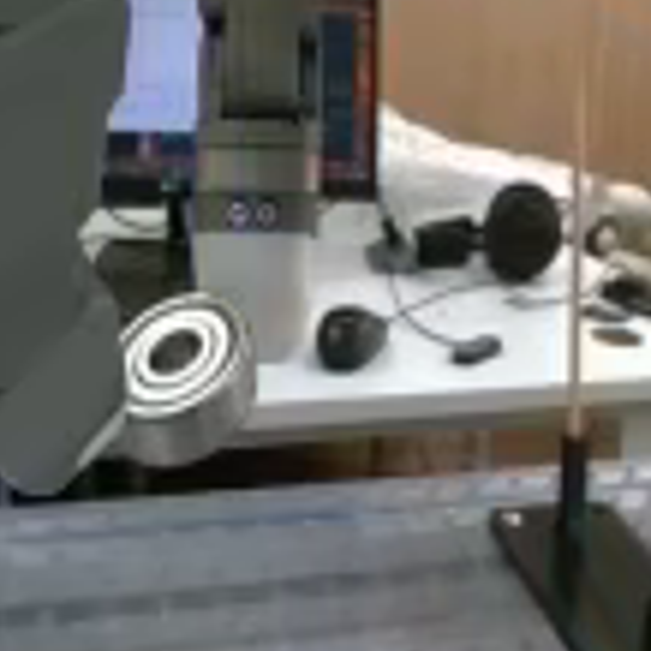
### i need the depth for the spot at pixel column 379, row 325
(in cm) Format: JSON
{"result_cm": 83.6}

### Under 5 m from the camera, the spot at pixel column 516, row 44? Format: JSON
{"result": true}

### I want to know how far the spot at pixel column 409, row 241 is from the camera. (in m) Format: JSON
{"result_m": 1.168}

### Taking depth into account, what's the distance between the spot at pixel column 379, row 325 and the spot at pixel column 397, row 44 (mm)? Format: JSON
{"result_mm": 1763}

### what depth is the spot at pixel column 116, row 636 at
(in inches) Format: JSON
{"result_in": 13.8}

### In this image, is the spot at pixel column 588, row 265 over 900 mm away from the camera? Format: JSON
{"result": true}

